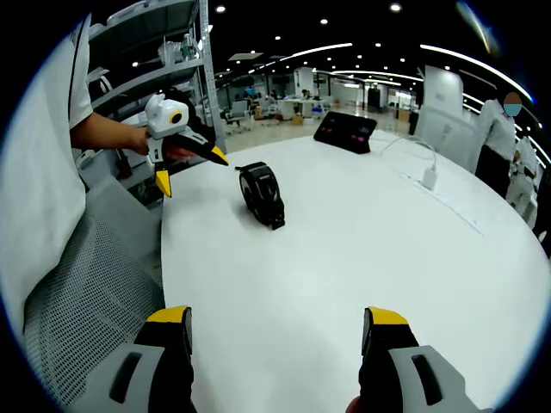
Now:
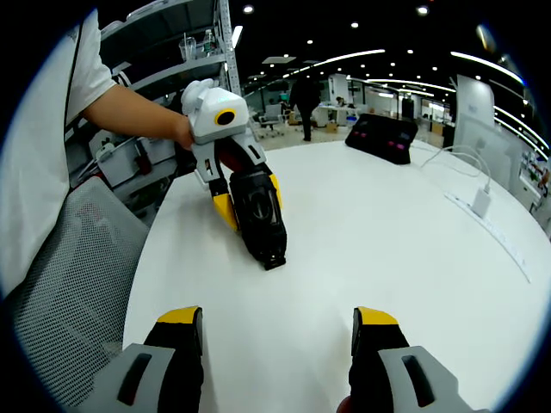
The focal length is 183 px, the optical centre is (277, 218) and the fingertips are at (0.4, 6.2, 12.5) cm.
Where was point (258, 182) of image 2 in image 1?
[264, 172]
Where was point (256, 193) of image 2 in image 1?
[265, 178]
